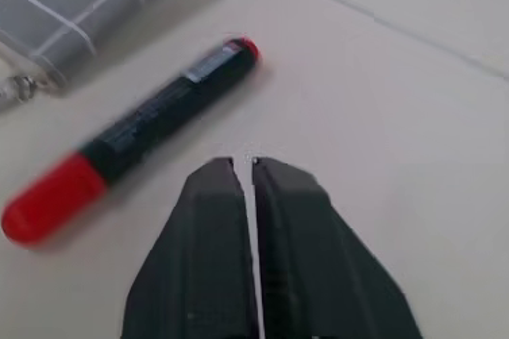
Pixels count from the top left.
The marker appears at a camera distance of 18 centimeters.
